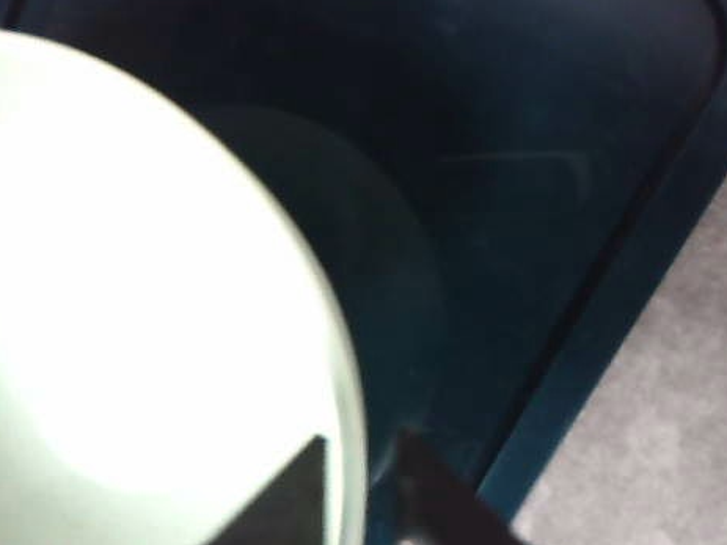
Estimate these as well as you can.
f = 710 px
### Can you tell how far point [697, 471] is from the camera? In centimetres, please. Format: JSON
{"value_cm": 14.8}

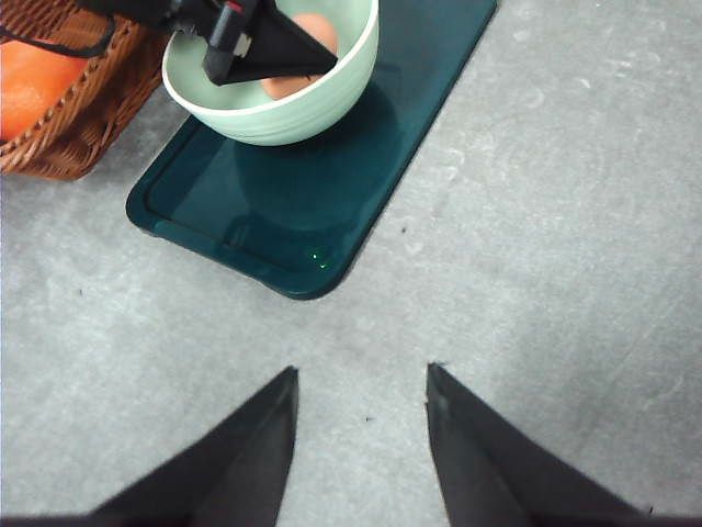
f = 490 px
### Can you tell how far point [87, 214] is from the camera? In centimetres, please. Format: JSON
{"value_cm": 34.0}

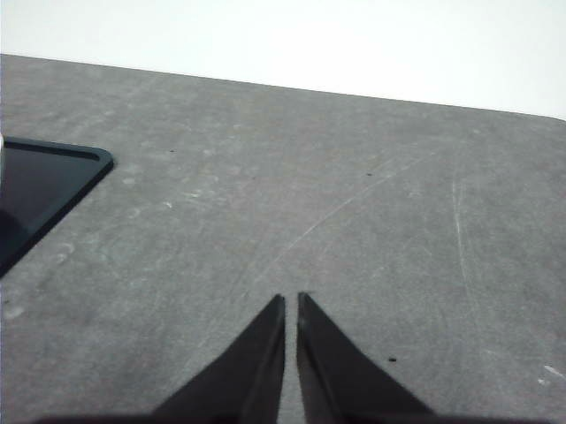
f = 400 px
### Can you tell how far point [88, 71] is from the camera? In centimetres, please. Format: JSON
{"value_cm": 65.7}

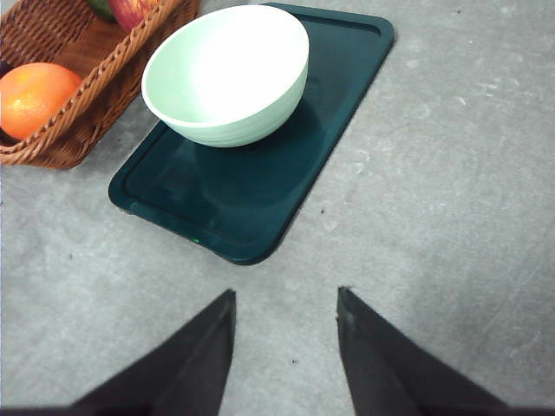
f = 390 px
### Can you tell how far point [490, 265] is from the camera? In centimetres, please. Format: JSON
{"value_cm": 24.7}

